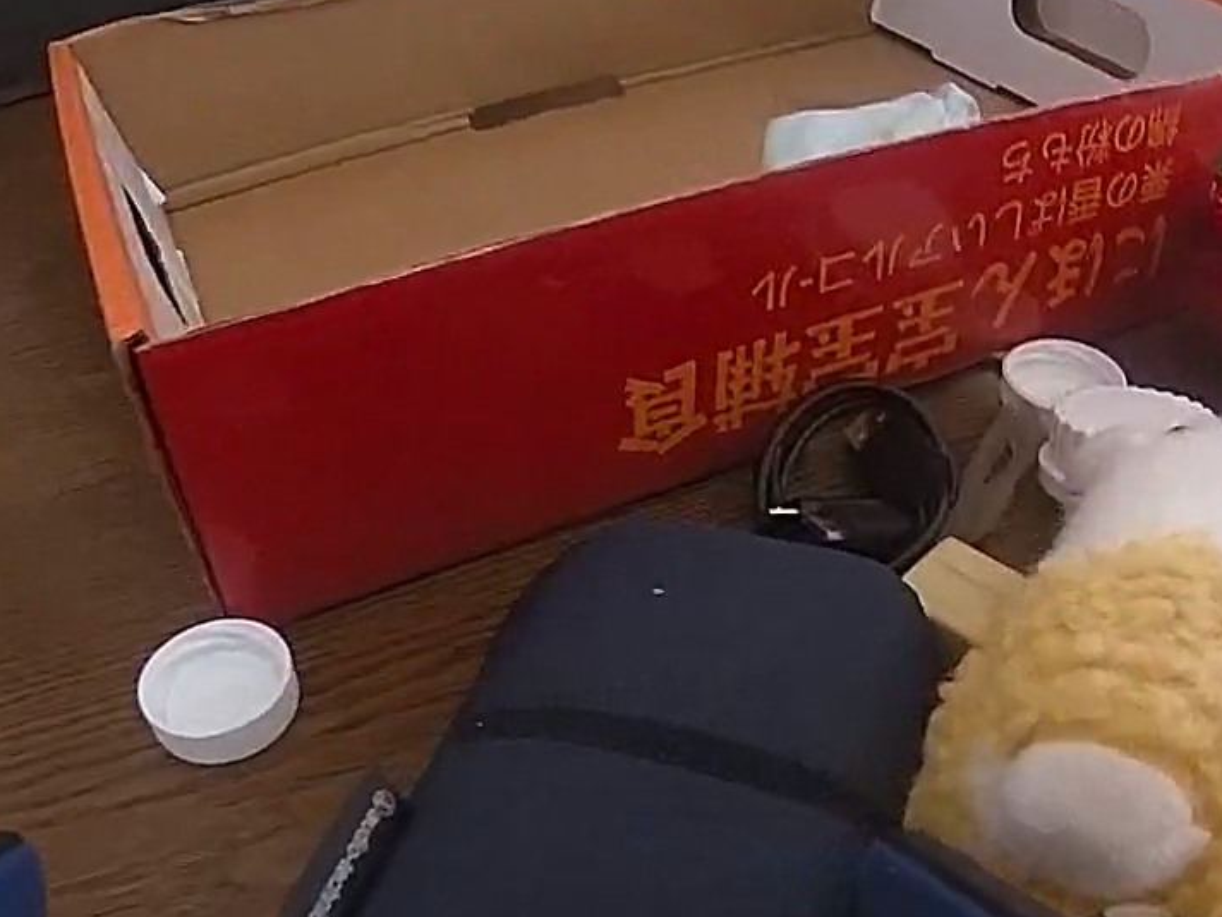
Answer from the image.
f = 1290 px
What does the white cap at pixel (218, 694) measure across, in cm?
Something like 3.0 cm.
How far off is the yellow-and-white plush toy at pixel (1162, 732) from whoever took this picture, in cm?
I'd estimate 12.6 cm.
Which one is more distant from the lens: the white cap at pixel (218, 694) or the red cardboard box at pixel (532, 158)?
Farther: the red cardboard box
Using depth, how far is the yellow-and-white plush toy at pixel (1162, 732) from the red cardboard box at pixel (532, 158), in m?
Straight line: 0.328 m.
